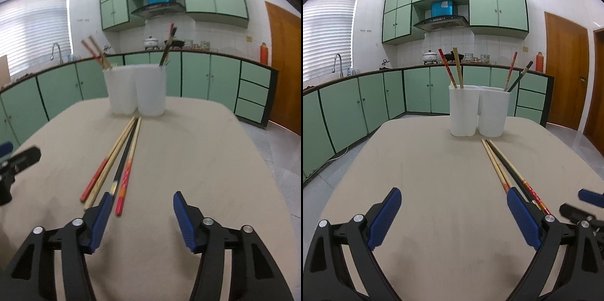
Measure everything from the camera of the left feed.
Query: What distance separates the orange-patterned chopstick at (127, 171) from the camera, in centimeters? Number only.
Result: 18.5
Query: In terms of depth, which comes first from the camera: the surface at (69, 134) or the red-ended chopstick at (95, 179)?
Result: red-ended chopstick at (95, 179)
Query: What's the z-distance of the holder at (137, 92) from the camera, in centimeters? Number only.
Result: 31.1
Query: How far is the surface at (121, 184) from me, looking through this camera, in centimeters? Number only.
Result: 17.1
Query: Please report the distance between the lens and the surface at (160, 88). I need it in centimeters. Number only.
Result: 29.4
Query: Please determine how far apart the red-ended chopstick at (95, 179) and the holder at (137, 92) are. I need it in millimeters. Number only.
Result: 225
